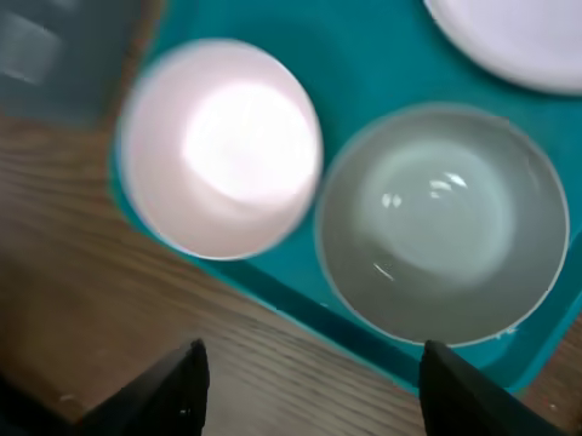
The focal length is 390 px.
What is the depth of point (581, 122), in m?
0.217
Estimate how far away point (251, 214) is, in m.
0.241
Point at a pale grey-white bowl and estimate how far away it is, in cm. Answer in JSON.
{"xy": [443, 221], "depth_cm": 23.3}
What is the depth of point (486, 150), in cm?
21.7
